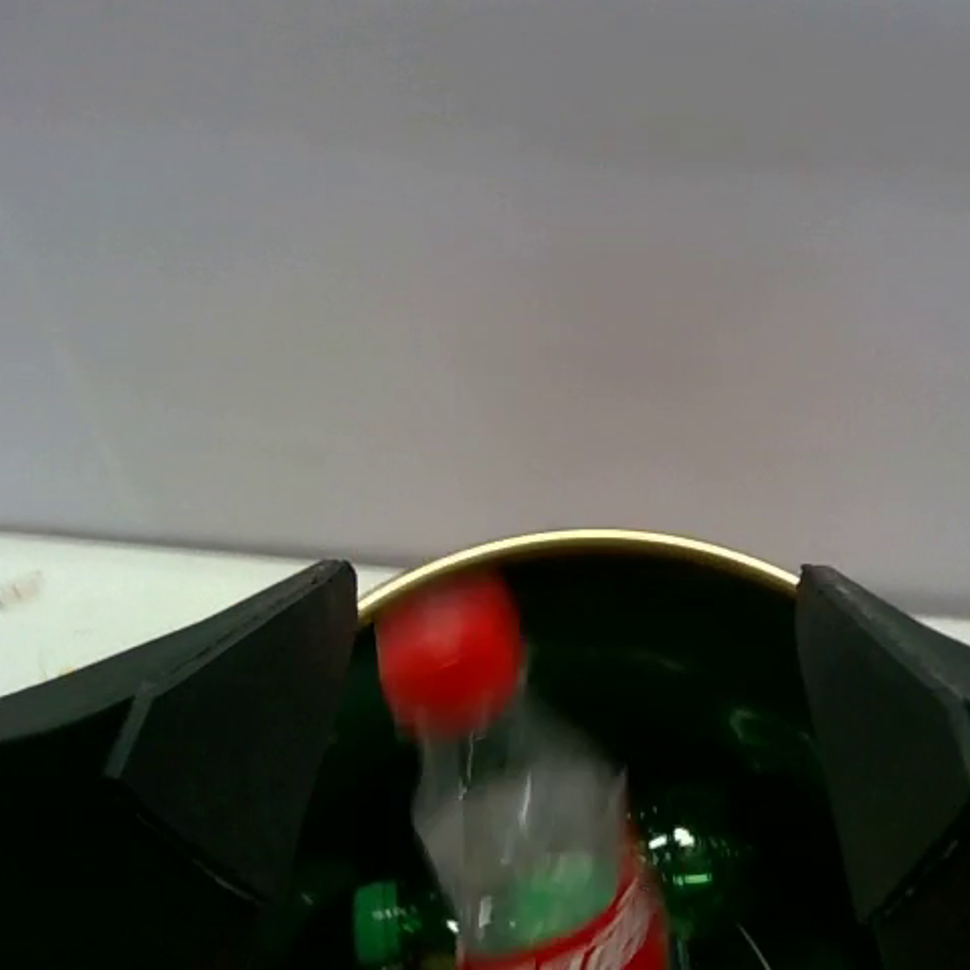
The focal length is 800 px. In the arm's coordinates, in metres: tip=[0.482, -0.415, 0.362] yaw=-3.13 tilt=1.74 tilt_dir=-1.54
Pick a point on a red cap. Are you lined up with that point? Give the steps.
Red cap: at (447, 641)
Where the gripper would land, going straight down: (528, 950)
Gap right in the image ≈ -0.035 m
Gap up in the image ≈ 0.058 m
Image right, in the arm's axes = (cos(yaw), sin(yaw)) = (cos(-3.13), sin(-3.13)) = (-1.000, -0.012)
Image up, in the arm's axes = (-sin(yaw), cos(yaw)) = (0.012, -1.000)
Move = gap right · image right + gap up · image up = -0.035 · (-1.000, -0.012) + 0.058 · (0.012, -1.000) = (0.036, -0.058) m
New position = tip + move = (0.482, -0.415) + (0.036, -0.058) = (0.518, -0.473) m
Length of the move = √(0.036² + (-0.058)²) = 0.068 m
Lined up (within 0.02 m)? 0.068 ≥ 0.02, so no
